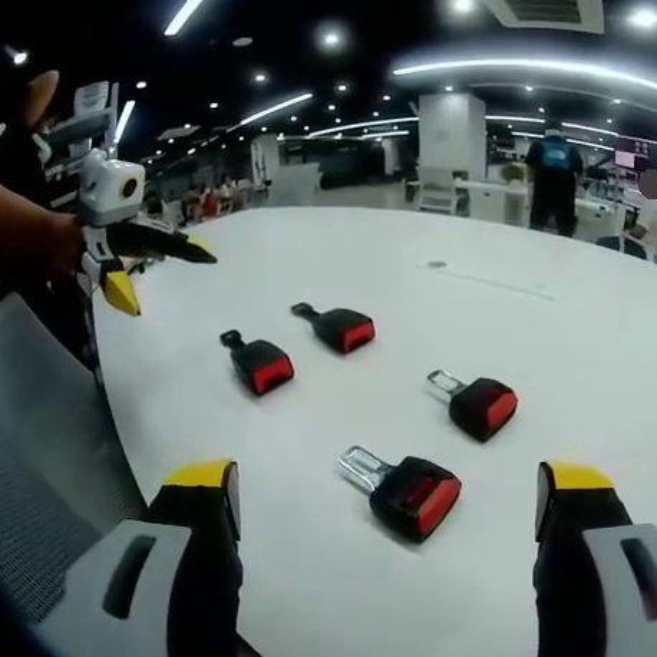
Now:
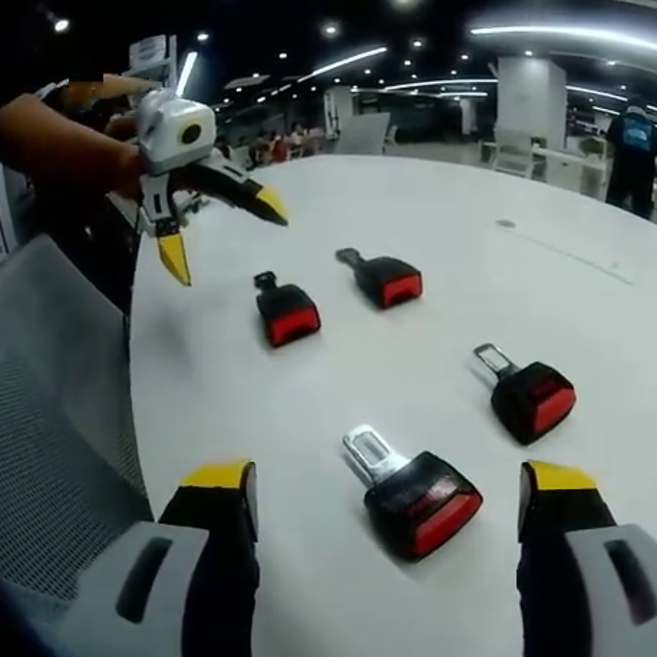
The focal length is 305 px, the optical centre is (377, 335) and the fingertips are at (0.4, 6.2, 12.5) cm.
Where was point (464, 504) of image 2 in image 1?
[449, 487]
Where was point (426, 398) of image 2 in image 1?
[396, 418]
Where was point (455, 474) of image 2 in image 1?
[436, 467]
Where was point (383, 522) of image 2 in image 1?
[388, 514]
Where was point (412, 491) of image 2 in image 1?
[406, 485]
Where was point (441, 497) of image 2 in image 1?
[430, 485]
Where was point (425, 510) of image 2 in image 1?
[421, 496]
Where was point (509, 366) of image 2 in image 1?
[459, 385]
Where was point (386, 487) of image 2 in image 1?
[384, 486]
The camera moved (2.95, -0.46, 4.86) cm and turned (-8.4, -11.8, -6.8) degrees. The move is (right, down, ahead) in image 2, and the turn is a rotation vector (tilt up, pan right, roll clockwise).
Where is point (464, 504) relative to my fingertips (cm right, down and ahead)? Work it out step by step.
In image 1: (449, 487)
Lens distortion: large, but it mostly cancels out here
With the camera's turn undone = (449, 487) rotated by (8.4, 11.8, 6.8) degrees = (496, 453)
Disparity in y = 453 - 504 = -51 px
Pixels from centre = 453 - 335 = 118 px
Depth = (focal length × move down - pixels from centre × move ahead) / disparity = (305 × (-0.46) - 118 × 4.86) / (-51) = (-140.3 - 573.48) / (-51) = -713.78 / (-51) = 14.0 cm
Right of the camera ≈ 4.6 cm
Down from the camera ≈ 9.0 cm
From the fingertips = (right, down, depth) - fingertips = (4.6, 9.0, 14.0) - (0.4, 6.2, 12.5) = (4.2, 2.8, 1.5) cm
Would closing now pinch that exact spot? no
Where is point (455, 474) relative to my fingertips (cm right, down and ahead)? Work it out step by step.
In image 1: (436, 467)
Lens distortion: large, but it mostly cancels out here
With the camera's turn undone = (436, 467) rotated by (8.4, 11.8, 6.8) degrees = (486, 432)
Disparity in y = 432 - 474 = -42 px
Pixels from centre = 432 - 335 = 97 px
Depth = (focal length × move down - pixels from centre × move ahead) / disparity = (305 × (-0.46) - 97 × 4.86) / (-42) = (-140.3 - 471.42) / (-42) = -611.72 / (-42) = 14.6 cm
Right of the camera ≈ 4.1 cm
Down from the camera ≈ 7.4 cm
From the fingertips = (right, down, depth) - fingertips = (4.1, 7.4, 14.6) - (0.4, 6.2, 12.5) = (3.7, 1.2, 2.1) cm
Would closing now pinch that exact spot? no
